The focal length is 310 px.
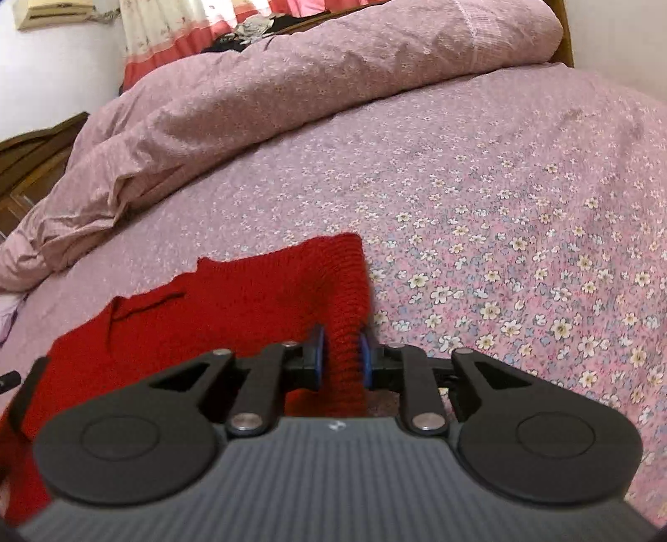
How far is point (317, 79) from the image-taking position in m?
0.453

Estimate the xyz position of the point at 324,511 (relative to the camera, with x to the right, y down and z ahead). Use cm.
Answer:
(-0.2, 3.6, 3.7)

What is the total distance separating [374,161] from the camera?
0.328 meters

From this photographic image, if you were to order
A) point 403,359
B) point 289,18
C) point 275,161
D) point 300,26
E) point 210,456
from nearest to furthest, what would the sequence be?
point 210,456, point 403,359, point 275,161, point 300,26, point 289,18

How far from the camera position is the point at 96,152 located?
537 mm

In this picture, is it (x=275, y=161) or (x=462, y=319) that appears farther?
(x=275, y=161)

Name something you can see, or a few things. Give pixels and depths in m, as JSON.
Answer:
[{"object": "bed", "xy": [501, 187], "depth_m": 0.218}, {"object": "red sweater", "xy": [233, 300], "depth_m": 0.203}]

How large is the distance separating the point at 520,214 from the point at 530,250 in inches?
1.49

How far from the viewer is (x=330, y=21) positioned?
49.4cm

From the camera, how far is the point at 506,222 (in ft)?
0.624

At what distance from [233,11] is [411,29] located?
2.398 meters

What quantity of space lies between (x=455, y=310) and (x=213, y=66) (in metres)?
1.023

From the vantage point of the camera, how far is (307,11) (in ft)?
5.785

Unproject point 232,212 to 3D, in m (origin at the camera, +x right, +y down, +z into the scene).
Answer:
(-0.127, -0.073, 0.372)

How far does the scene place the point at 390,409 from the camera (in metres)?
0.125

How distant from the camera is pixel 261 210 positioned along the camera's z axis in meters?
0.346

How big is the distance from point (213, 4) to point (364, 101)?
247.7 cm

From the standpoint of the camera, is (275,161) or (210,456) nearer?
(210,456)
